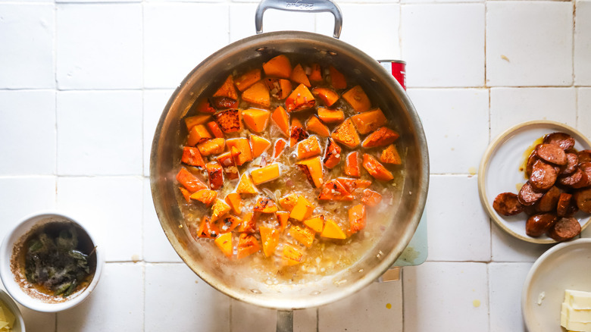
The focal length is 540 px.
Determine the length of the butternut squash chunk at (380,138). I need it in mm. 38
